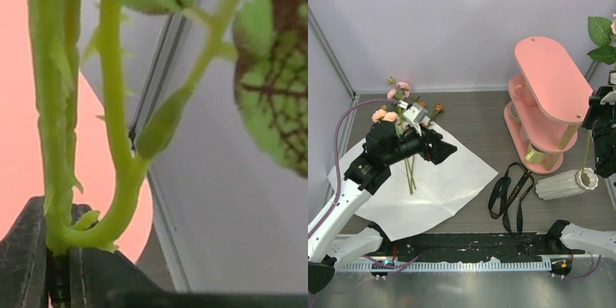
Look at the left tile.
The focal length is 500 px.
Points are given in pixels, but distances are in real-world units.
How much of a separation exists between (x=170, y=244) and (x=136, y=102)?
0.268 meters

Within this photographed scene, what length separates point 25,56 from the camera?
0.440 metres

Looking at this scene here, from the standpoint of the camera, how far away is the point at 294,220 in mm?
584

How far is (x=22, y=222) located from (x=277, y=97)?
0.211ft

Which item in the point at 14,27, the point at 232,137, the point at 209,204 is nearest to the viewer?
the point at 14,27

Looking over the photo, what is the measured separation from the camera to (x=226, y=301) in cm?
3.5

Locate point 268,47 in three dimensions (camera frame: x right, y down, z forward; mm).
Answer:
(19, -18, 88)

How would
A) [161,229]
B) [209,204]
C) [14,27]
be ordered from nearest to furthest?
[14,27] < [209,204] < [161,229]

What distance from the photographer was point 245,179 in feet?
2.196

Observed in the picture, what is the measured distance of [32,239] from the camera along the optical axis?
0.104 m

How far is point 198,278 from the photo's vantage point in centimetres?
77.2

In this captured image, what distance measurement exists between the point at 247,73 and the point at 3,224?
0.261 metres

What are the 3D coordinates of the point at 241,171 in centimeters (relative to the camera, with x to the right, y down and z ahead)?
(11.1, 2.3, 67.4)

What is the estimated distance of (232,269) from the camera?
27.58 inches

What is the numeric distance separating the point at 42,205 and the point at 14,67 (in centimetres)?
31.7

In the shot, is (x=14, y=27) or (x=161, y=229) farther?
(x=161, y=229)

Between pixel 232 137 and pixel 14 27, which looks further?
pixel 232 137

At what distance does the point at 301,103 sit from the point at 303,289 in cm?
53.1

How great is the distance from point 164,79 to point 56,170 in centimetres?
76.5

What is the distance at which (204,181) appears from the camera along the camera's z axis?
759 millimetres

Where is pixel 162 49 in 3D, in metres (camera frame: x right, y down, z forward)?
(0.012, -0.171, 0.832)

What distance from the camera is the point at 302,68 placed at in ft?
0.280

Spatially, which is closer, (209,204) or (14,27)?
(14,27)
